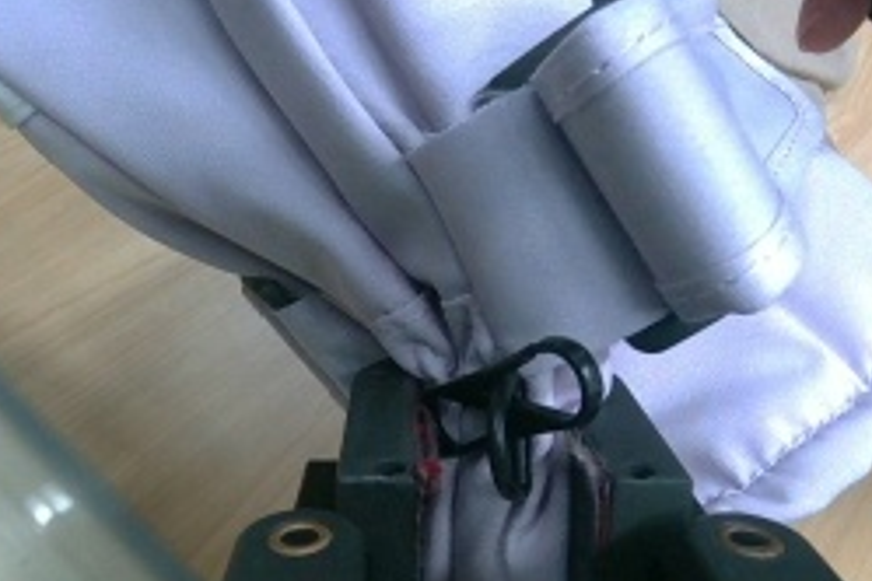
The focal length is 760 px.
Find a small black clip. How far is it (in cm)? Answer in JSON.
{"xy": [488, 390], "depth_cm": 9.1}
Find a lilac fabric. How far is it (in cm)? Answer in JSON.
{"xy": [625, 194], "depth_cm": 8.0}
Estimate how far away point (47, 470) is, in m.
0.243
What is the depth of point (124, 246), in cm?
28.6
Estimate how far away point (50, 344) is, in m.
0.262
